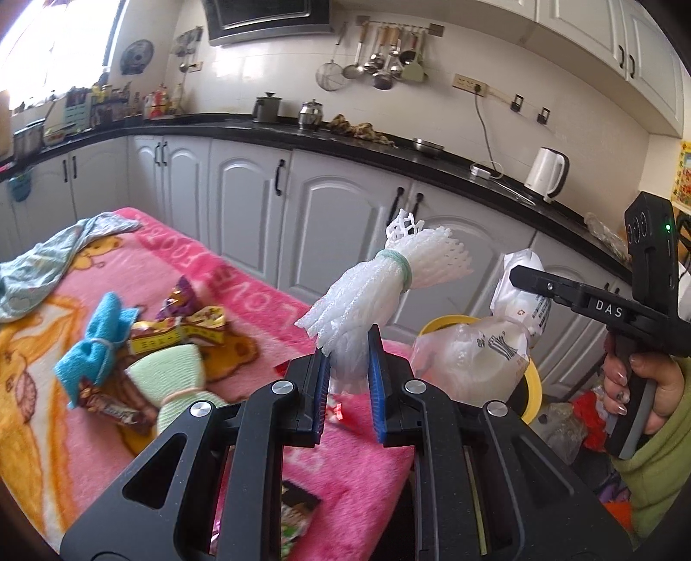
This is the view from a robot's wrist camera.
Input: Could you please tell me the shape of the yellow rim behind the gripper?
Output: The yellow rim is round.
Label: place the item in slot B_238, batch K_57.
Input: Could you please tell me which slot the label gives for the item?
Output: Slot B_238
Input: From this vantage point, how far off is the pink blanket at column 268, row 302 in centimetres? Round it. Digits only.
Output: 36
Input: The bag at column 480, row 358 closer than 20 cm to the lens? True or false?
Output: true
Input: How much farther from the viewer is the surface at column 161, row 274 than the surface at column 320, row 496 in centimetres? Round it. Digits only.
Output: 19
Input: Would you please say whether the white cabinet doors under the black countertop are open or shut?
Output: The cabinet doors are shut.
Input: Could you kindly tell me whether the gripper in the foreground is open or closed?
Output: Partly open, holding an item
